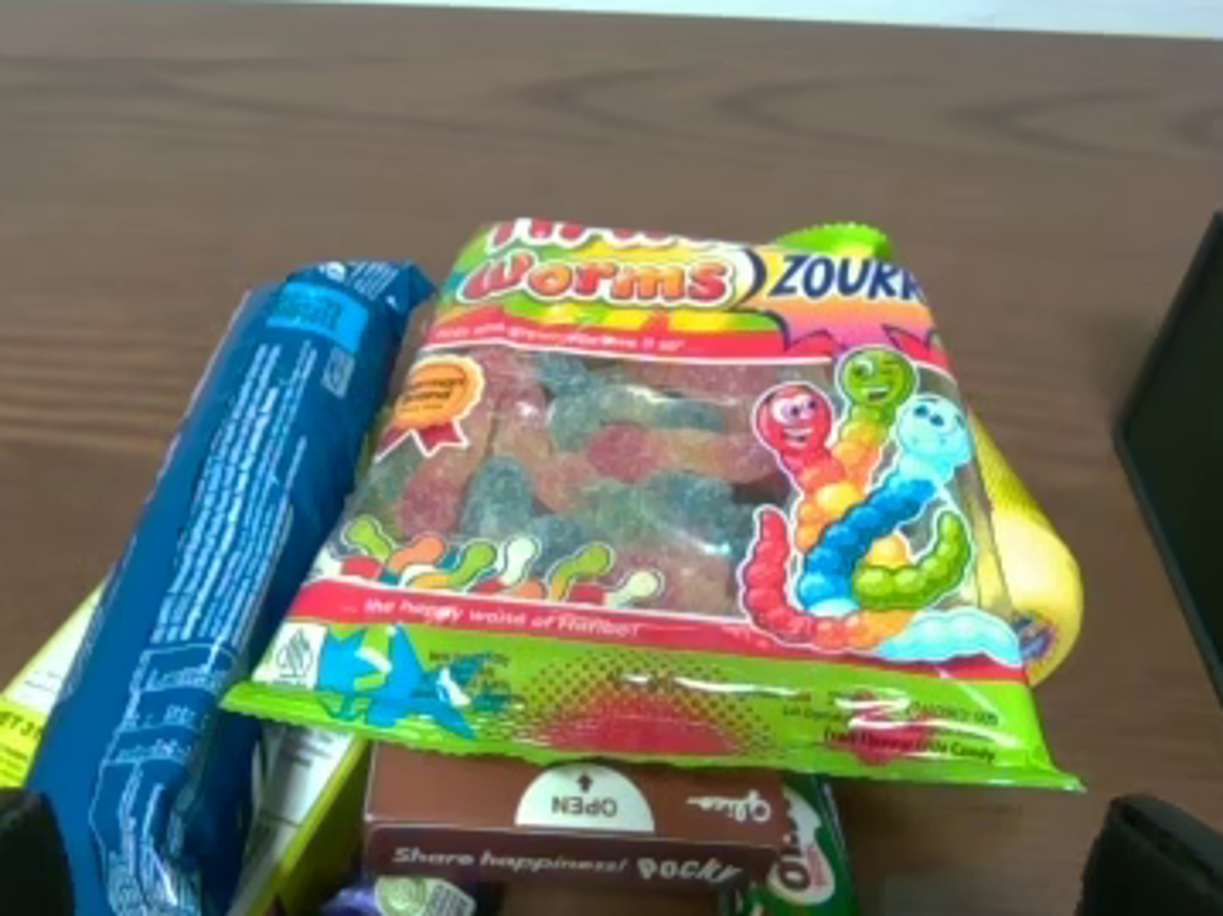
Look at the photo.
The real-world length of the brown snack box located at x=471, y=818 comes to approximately 7.4 centimeters.
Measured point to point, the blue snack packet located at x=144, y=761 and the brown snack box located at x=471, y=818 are 5.6 centimeters apart.
